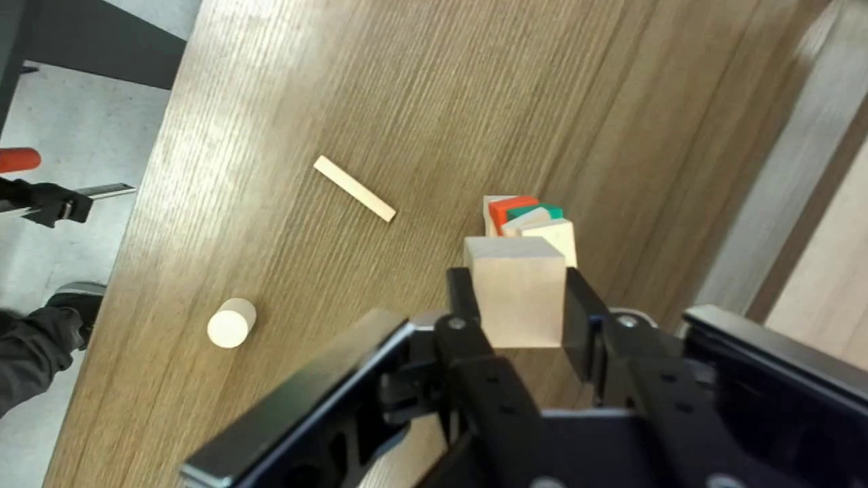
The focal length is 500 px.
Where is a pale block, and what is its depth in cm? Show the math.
Position in the image: (517, 265)
Edge pixels: (514, 238), (514, 347)
Span in the image = 347 - 238 = 109 px
True span ≈ 3.8 cm
Depth = focal length * true span / span in the image = 500 * 3.8 / 109 = 17.4 cm
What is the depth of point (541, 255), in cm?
16.3
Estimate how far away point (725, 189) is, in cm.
42.0
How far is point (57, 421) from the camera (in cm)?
113.5
